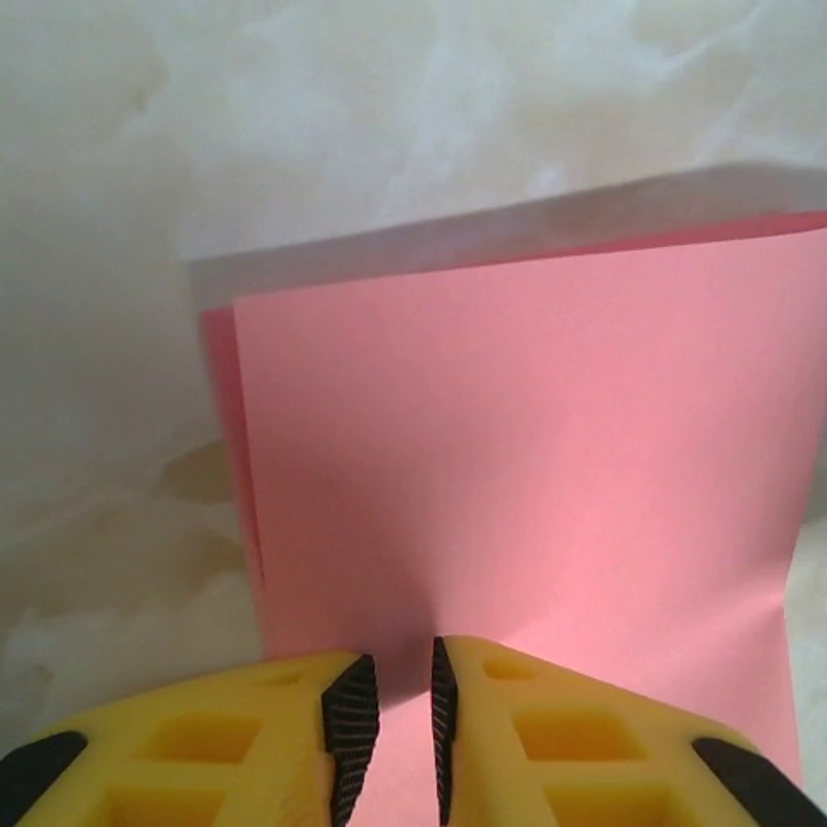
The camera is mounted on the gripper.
Relative to the hand, does the paper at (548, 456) fall on the left or right? Answer: Right.
Teleop check: in the wrist view, should I jog up or down to line up with the paper, and how far, in centimetres? Answer: Up by 3.0 cm.
How far forward until the jaws are level with the paper, in centimetres? Answer: 0.5 cm.
